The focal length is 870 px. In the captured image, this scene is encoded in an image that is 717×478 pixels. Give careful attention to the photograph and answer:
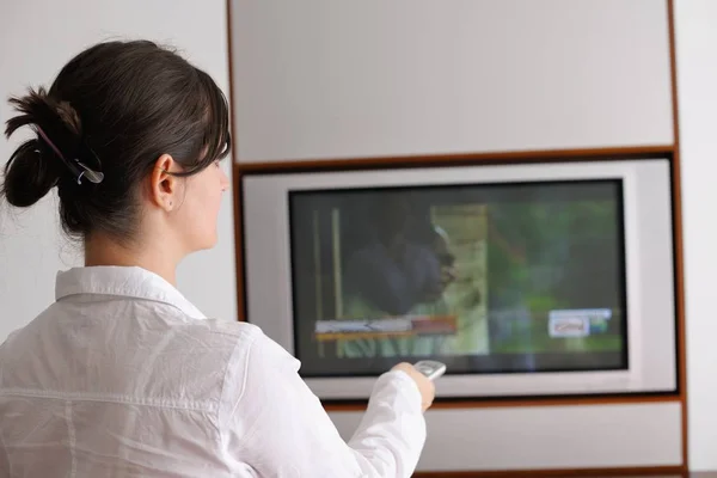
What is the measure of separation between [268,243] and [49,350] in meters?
1.46

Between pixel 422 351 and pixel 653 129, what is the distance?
2.60 feet

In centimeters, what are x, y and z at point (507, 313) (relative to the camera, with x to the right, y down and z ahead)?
(38, 19, 221)

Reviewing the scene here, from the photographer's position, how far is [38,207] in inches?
46.4

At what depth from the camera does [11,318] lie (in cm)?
113

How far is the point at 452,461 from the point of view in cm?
218

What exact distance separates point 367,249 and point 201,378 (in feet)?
5.00

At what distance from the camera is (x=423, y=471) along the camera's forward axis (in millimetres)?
2191

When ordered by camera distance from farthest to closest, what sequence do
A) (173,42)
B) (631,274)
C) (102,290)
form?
(631,274)
(173,42)
(102,290)

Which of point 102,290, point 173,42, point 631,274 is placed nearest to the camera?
point 102,290

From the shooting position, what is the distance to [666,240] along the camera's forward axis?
214cm

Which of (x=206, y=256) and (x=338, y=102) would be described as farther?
(x=338, y=102)

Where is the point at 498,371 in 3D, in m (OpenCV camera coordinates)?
(0.35, 0.33, 2.20)

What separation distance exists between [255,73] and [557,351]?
40.8 inches

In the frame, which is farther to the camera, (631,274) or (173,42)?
(631,274)

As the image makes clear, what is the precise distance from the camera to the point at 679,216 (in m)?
2.13

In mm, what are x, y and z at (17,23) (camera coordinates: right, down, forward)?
(-443, -280, 1135)

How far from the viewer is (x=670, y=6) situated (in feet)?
7.04

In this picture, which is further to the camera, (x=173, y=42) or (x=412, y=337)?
(x=412, y=337)

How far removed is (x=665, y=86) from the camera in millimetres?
2145

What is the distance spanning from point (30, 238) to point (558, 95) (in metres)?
1.41

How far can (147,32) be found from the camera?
58.3 inches

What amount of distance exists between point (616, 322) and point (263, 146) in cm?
99
